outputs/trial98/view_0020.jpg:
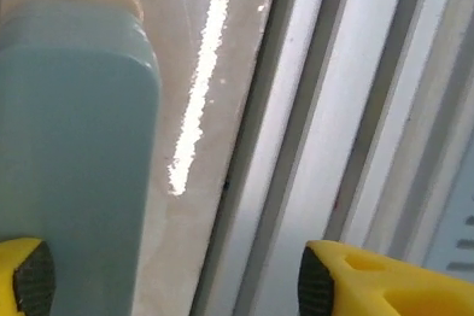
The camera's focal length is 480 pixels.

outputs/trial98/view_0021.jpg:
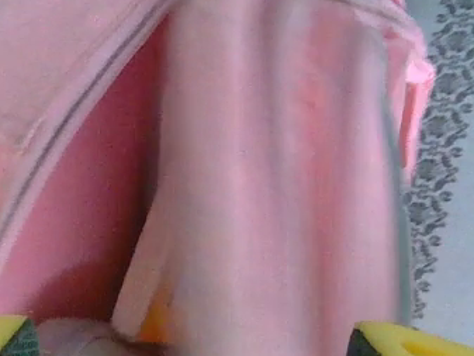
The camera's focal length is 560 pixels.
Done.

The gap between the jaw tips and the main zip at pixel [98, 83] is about 3 inches.
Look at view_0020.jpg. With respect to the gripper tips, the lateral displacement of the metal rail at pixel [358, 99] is 3 inches right.
